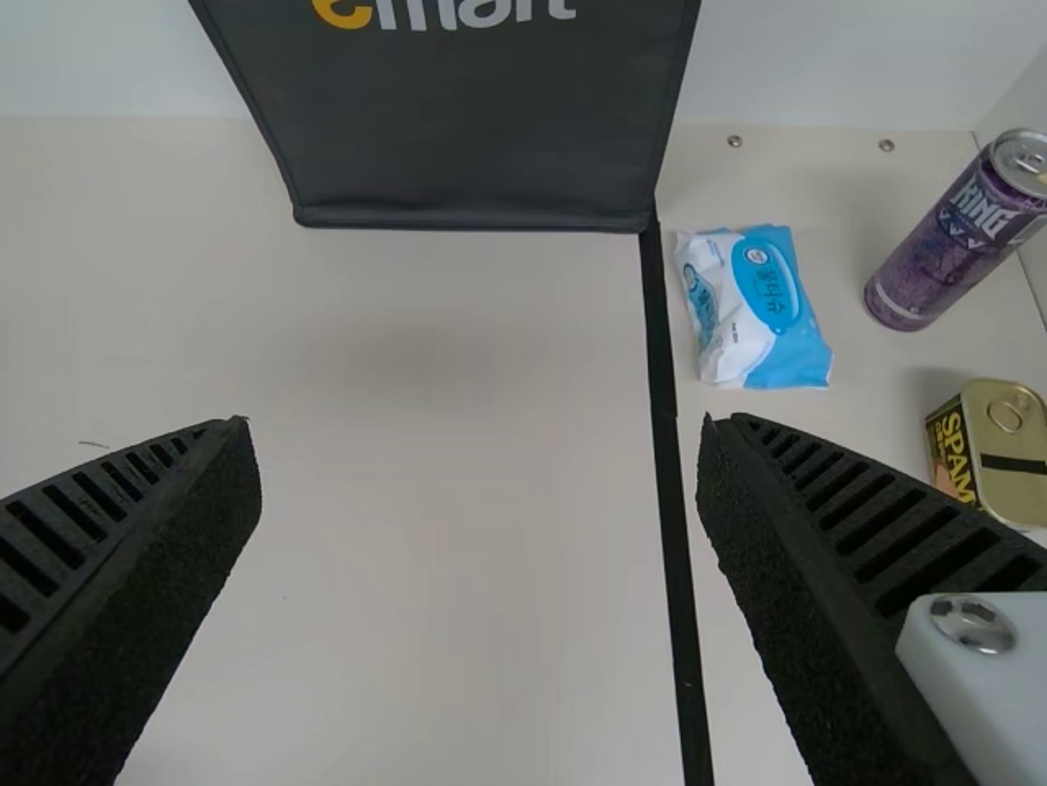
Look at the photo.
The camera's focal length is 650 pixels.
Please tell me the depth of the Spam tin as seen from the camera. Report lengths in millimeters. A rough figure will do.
414
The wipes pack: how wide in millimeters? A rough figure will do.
81
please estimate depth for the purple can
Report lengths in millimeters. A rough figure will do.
405
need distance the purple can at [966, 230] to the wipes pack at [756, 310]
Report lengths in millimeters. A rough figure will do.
135
